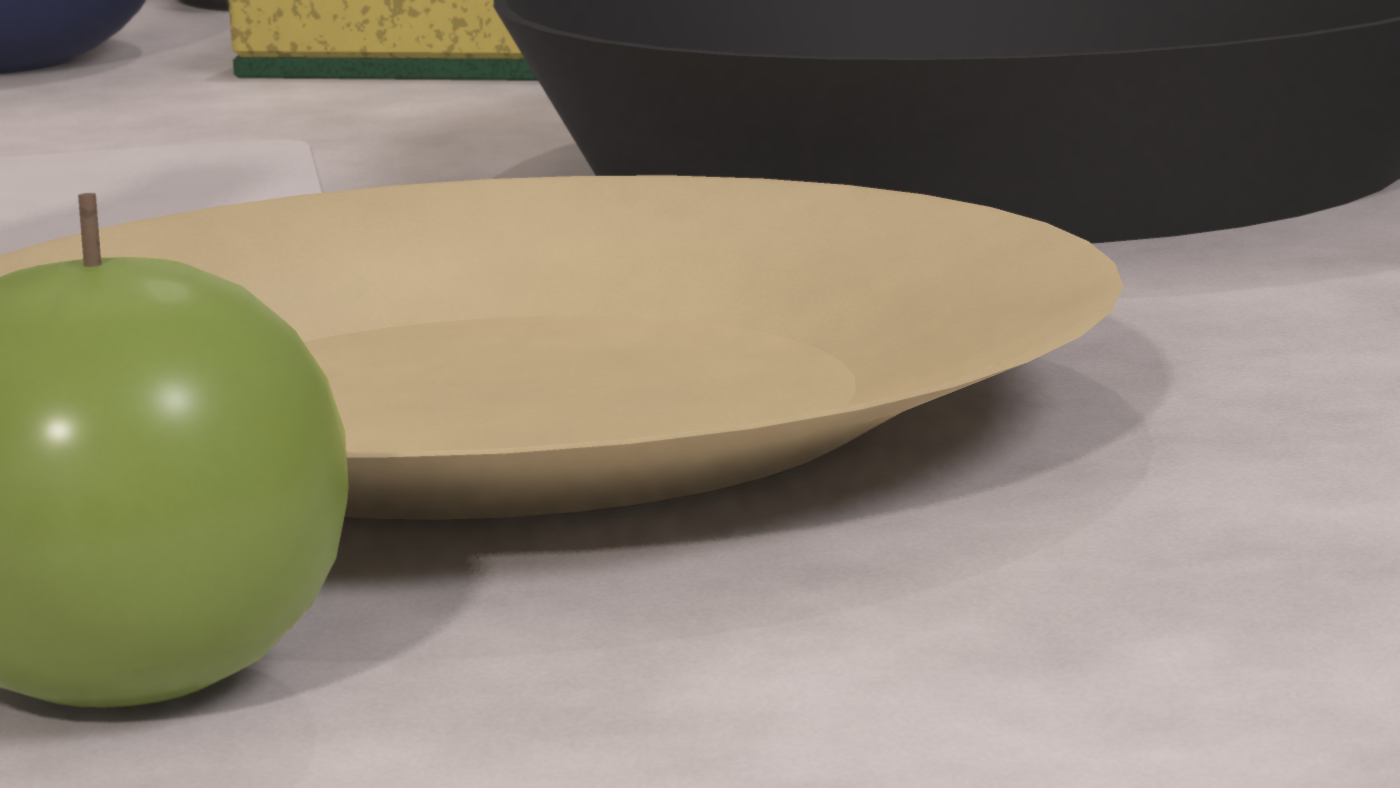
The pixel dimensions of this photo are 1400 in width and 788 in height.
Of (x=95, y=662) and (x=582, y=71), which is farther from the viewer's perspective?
(x=582, y=71)

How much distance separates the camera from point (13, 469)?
52.9cm

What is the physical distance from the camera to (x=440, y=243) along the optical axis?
0.795m

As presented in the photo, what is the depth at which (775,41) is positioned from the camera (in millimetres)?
1017

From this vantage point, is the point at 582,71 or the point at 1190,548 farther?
the point at 582,71

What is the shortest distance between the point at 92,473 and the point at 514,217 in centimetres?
28.1

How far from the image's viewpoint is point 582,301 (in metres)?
0.776

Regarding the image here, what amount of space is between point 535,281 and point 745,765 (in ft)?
0.885

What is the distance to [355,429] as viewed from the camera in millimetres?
691

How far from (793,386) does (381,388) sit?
0.250 feet

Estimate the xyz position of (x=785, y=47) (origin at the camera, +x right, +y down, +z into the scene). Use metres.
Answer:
(0.022, -0.090, 1.018)

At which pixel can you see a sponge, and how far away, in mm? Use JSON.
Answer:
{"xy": [373, 40], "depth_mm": 1093}

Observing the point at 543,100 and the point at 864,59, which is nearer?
the point at 864,59

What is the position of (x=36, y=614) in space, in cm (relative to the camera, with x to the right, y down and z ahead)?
(-9.0, 3.0, 53.4)

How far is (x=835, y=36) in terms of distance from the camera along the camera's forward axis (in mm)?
1024

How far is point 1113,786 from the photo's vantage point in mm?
513

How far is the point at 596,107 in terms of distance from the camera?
0.876 meters

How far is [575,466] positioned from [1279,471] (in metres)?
0.125
